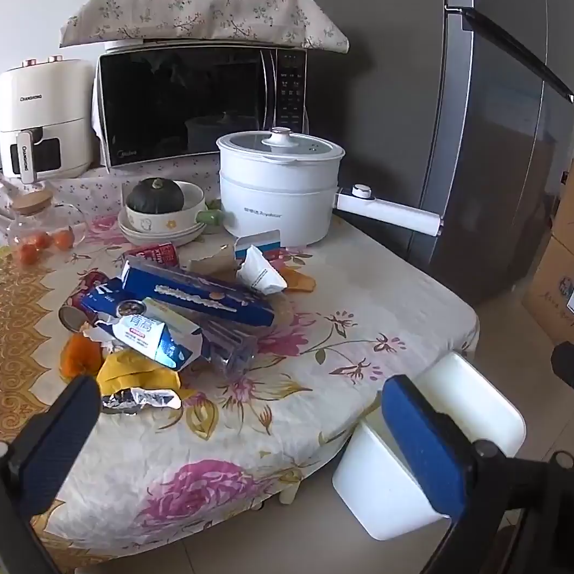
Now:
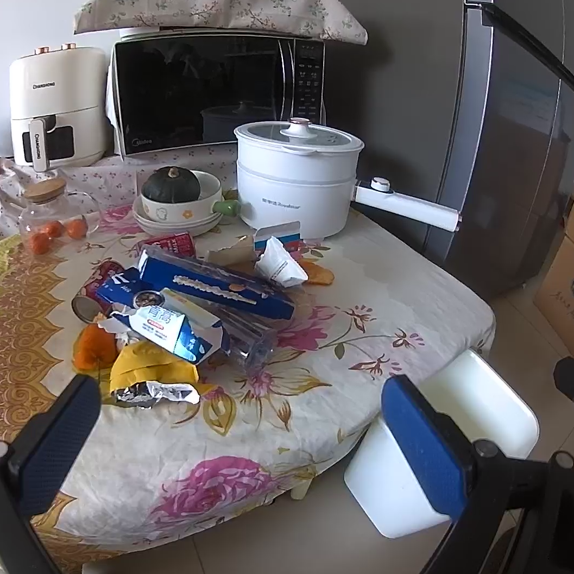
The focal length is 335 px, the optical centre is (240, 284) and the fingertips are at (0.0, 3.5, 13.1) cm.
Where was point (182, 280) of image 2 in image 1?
[163, 289]
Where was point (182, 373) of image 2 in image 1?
[165, 380]
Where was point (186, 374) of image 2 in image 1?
[169, 381]
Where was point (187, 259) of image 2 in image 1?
[169, 269]
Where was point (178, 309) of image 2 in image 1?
[159, 317]
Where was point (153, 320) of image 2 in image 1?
[135, 329]
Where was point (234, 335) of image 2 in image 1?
[215, 342]
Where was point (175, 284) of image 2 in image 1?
[157, 293]
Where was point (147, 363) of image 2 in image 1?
[131, 370]
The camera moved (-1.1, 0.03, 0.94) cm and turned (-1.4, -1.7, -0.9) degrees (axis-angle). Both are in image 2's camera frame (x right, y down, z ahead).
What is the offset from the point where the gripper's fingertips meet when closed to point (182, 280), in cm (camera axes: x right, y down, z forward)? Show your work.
Same point in image 1: (163, 289)
Lens distortion: small
With the camera's turn undone = (163, 289) rotated by (1.4, 1.7, 0.9) degrees = (173, 280)
Shift in x = 173 - 182 = -9 px, too small to triangulate
Depth by eye ~ 32.9 cm
Right of the camera = (x - centre x) * depth / focal length = (182 - 240) * 32.9 / 335 = -5.7 cm
Down from the camera = (y - centre y) * depth / focal length = (280 - 284) * 32.9 / 335 = -0.4 cm
Offset = (right, down, depth) - fingertips = (-5.7, -0.4, 32.9) - (0.0, 3.5, 13.1) = (-5.7, -3.9, 19.8) cm
Is that point where the fingertips would close? no
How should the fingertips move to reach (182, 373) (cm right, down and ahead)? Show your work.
Same point in image 1: (165, 380)
Lens distortion: small
With the camera's turn undone = (165, 380) rotated by (1.4, 1.7, 0.9) degrees = (174, 370)
Shift in x = 174 - 182 = -8 px, too small to triangulate
Depth by eye ~ 31.9 cm
Right of the camera ~ -5.7 cm
Down from the camera ~ 8.9 cm
Offset = (right, down, depth) - fingertips = (-5.7, 8.9, 31.9) - (0.0, 3.5, 13.1) = (-5.7, 5.4, 18.8) cm
Is that point where the fingertips would close? no
